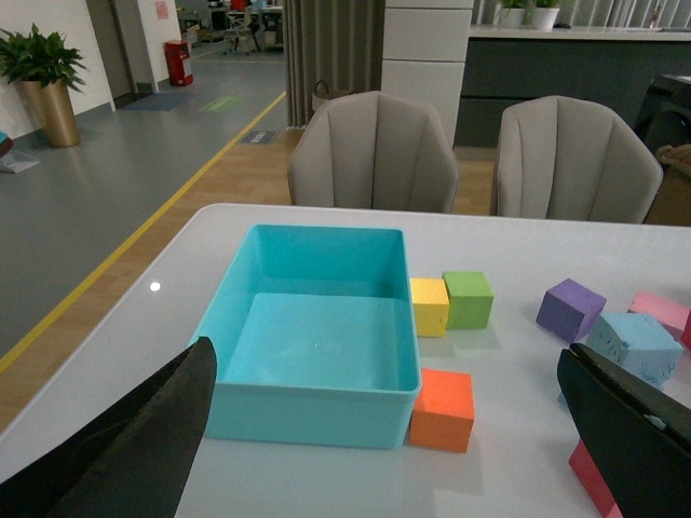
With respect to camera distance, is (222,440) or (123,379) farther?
(123,379)

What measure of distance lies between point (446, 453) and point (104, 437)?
449 millimetres

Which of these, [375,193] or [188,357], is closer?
[188,357]

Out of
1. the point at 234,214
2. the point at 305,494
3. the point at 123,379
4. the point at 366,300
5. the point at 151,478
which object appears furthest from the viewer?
the point at 234,214

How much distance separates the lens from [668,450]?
0.07 meters

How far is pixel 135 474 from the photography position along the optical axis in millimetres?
70

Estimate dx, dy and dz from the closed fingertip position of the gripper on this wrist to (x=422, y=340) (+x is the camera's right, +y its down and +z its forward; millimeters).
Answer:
(100, 85, 505)

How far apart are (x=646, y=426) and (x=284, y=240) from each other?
631 millimetres

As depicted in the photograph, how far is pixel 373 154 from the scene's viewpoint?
3.400 feet

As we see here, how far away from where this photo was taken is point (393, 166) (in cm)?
103.4

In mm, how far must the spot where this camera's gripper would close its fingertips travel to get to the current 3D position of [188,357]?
43

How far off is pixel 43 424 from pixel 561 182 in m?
1.10

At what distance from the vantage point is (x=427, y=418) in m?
0.44

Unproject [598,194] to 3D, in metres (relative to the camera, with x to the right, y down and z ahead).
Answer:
(0.621, -0.172, 1.047)

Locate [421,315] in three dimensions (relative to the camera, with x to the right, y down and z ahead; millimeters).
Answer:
(104, 69, 586)

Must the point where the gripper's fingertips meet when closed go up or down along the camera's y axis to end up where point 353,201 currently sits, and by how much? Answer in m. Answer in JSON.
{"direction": "up", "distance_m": 0.181}

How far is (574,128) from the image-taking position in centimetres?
101.0

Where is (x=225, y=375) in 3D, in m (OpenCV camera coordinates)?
(-0.152, 0.139, 0.545)

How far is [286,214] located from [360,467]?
0.64m

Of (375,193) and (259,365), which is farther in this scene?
(375,193)

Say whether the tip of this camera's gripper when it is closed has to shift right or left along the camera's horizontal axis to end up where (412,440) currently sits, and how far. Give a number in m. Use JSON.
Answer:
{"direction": "right", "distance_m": 0.064}

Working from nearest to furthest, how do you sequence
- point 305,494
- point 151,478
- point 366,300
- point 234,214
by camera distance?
point 151,478 < point 305,494 < point 366,300 < point 234,214

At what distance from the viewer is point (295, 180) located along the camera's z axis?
103.7cm

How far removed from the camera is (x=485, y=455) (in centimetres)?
45.3

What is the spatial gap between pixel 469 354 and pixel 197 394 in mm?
539

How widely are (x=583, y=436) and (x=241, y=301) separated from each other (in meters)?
0.56

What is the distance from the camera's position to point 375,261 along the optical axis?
694 mm
